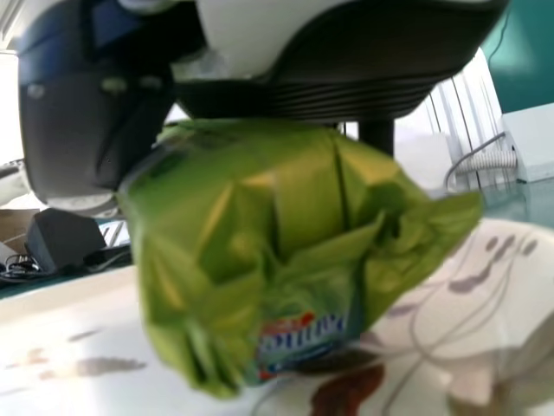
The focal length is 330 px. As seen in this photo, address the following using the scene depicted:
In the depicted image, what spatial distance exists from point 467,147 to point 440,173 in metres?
0.108

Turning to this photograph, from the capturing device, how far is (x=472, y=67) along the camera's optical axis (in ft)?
1.446

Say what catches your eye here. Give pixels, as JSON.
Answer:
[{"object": "plate", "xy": [79, 338]}, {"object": "crinkled packet", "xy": [278, 235]}]

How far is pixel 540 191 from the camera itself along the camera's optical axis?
0.299 metres

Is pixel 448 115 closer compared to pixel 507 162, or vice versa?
pixel 507 162

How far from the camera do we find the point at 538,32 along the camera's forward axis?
371 mm

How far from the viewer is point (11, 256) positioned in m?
0.600

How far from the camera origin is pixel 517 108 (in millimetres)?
411

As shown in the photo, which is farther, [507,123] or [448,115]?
[448,115]

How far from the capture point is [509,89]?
414mm

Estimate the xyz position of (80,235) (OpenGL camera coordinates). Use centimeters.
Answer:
(-37.7, -4.7, -49.8)

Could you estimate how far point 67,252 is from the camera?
47.5 cm

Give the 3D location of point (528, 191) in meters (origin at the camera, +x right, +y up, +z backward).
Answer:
(0.266, 0.020, -0.318)

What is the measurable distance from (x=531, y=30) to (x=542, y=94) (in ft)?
0.343

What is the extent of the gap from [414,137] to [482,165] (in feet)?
0.391

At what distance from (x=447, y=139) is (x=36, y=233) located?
27.72 inches

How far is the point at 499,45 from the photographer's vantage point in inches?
16.15
